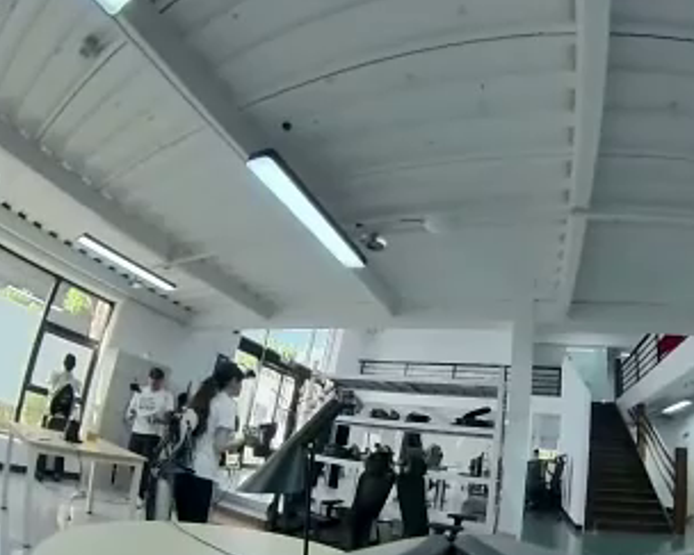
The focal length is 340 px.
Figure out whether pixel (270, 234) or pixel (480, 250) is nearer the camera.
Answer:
Going with pixel (480, 250).
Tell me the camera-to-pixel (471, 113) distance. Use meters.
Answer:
Close to 1.43 m.
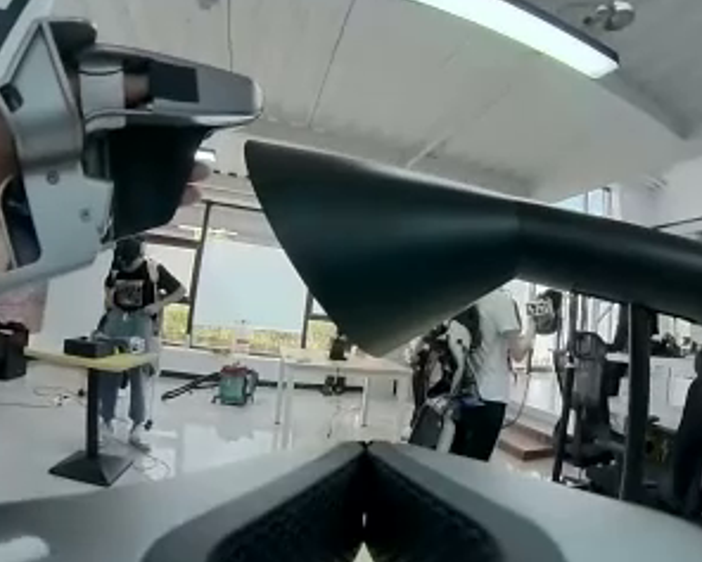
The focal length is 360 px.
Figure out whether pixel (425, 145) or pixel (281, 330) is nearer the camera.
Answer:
Going with pixel (425, 145).
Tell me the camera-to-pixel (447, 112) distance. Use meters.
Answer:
Close to 2.24 m.
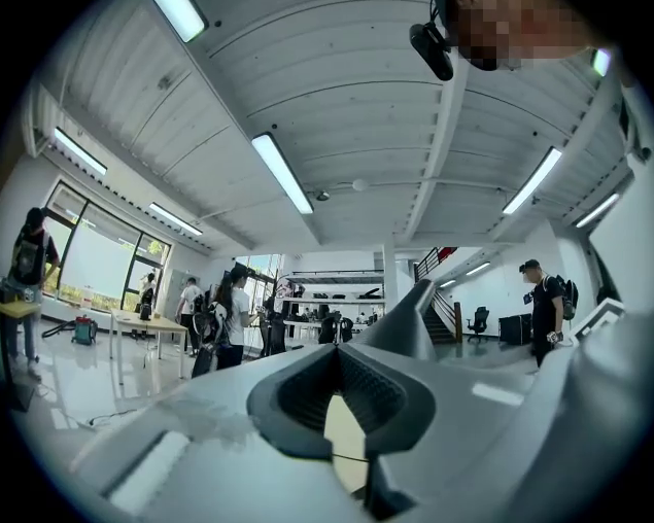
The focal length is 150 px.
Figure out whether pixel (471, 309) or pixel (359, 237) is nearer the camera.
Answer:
Going with pixel (359, 237).
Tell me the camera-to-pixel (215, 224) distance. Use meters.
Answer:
Close to 2.29 m.
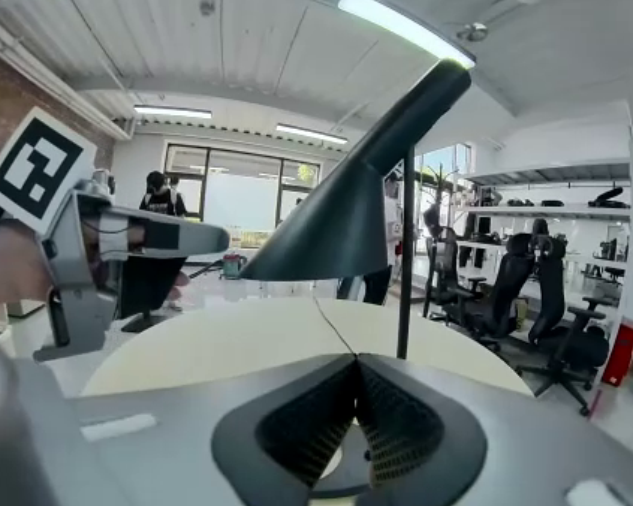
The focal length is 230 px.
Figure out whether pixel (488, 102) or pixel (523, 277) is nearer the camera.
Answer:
Going with pixel (523, 277).
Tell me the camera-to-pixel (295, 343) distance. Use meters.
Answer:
Close to 0.51 m.
